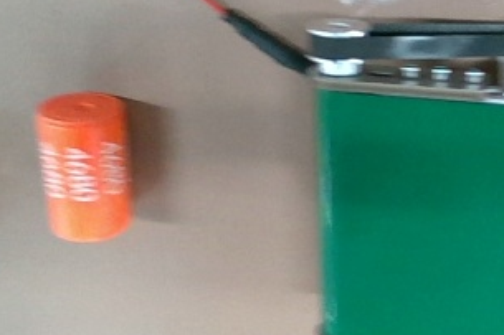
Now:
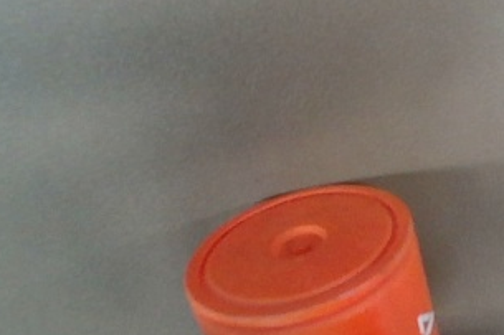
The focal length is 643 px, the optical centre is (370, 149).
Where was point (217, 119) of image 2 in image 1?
[75, 58]
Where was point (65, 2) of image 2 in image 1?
[35, 2]
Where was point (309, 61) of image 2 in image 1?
[110, 50]
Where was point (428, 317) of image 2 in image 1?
[113, 145]
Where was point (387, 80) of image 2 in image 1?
[134, 65]
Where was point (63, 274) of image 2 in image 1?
[8, 93]
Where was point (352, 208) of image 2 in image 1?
[106, 104]
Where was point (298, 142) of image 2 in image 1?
[101, 76]
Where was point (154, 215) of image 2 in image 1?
[46, 83]
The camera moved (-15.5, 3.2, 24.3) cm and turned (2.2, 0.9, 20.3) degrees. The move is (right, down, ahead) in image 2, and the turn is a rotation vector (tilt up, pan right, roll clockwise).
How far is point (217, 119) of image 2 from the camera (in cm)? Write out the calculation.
Match in image 1: (75, 58)
Lens distortion: small
With the camera's turn undone = (75, 58) rotated by (-2.2, -0.9, -20.3) degrees = (54, 192)
Disparity in x = 54 - 217 = -163 px
Pixels from centre = 54 - 370 = -316 px
Depth = (focal length × move right - pixels from centre × move ahead) / disparity = (643 × (-15.5) - (-316) × 24.3) / (-163) = (-9966.5 - (-7678.8)) / (-163) = -2287.7 / (-163) = 14.0 cm
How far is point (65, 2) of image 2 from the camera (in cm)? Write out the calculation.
Match in image 1: (35, 2)
Lens distortion: small
With the camera's turn undone = (35, 2) rotated by (-2.2, -0.9, -20.3) degrees = (-2, 153)
Disparity in y = 153 - 2 = 151 px
Pixels from centre = 153 - 149 = 4 px
Depth = (focal length × move down - pixels from centre × move ahead) / disparity = (643 × 3.2 - 4 × 24.3) / 151 = (2057.6 - 97.2) / 151 = 1960.4 / 151 = 13.0 cm
